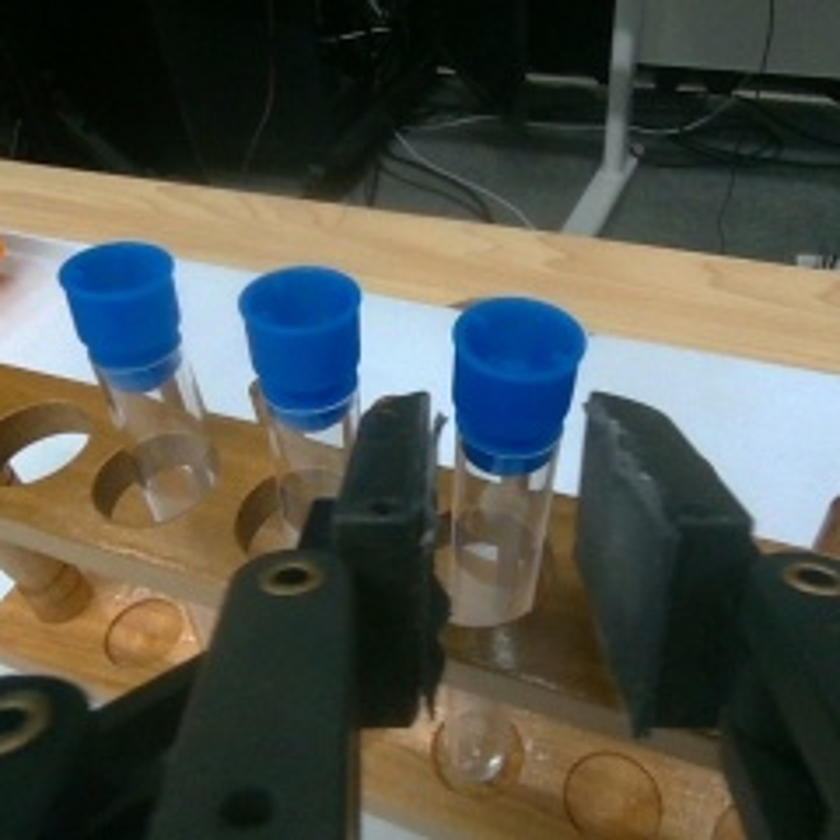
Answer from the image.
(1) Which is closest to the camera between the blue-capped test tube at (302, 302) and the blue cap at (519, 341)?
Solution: The blue cap
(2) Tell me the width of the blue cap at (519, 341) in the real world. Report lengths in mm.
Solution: About 12 millimetres
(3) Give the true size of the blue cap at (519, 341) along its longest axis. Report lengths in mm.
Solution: About 18 millimetres
